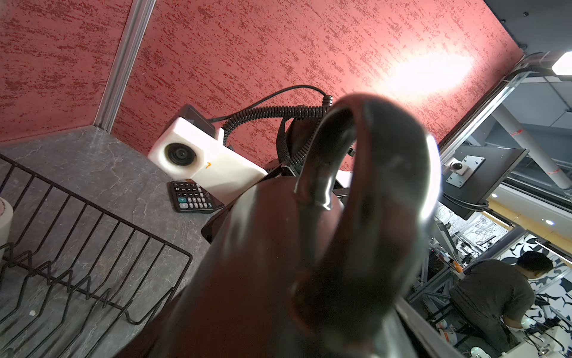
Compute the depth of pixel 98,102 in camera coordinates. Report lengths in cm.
61.4 centimetres

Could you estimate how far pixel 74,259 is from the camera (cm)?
33.2 centimetres

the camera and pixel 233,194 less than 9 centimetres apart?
nope

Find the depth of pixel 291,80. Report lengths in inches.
25.4 inches

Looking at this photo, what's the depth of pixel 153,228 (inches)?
18.9 inches

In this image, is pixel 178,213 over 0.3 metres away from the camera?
yep

